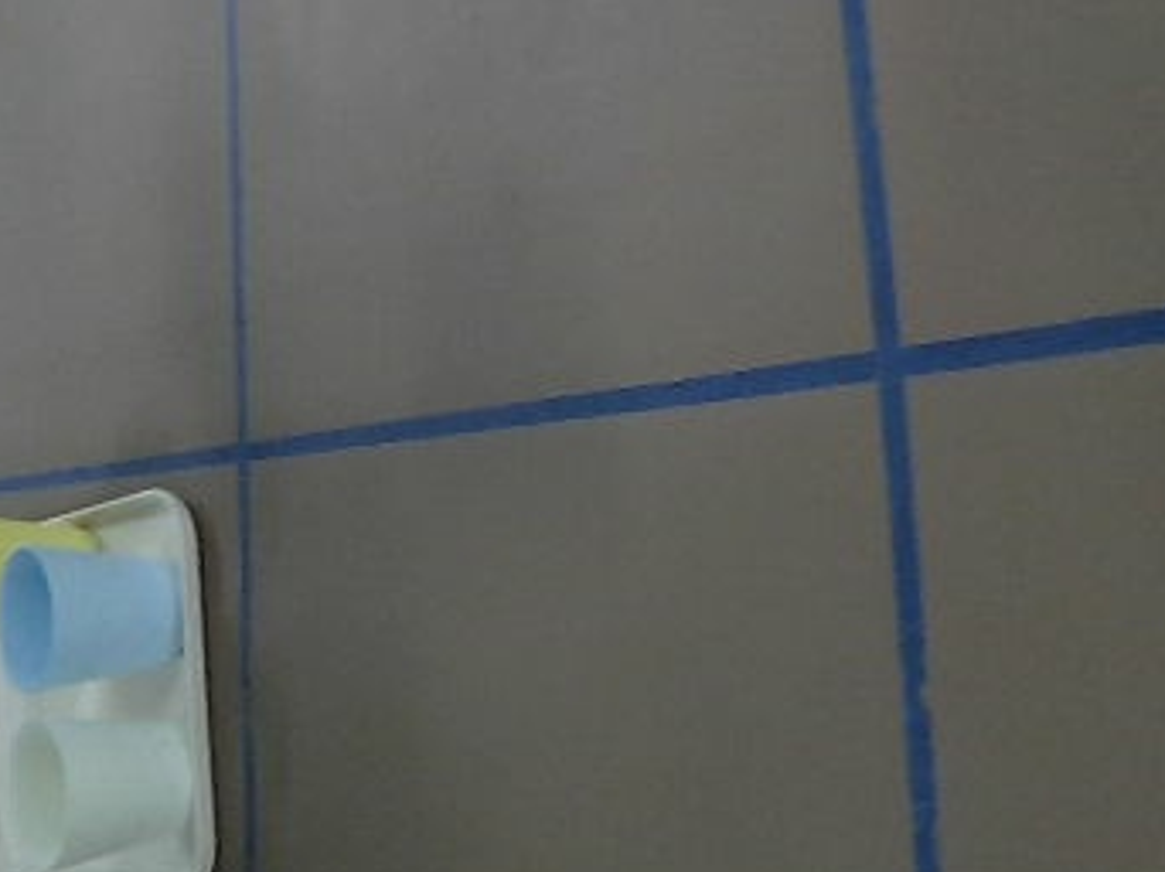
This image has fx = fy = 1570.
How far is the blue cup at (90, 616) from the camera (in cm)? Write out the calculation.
True size ≈ 6.4 cm
Endpoints: (90, 553), (90, 679)
Size in the image = 679 − 553 = 126 px
Distance from the camera = focal length × true size ÷ size in the image = 1570 × 6.4 ÷ 126 = 79.7 cm
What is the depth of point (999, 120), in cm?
47.2
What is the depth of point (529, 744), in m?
0.624
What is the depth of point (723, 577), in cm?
54.8
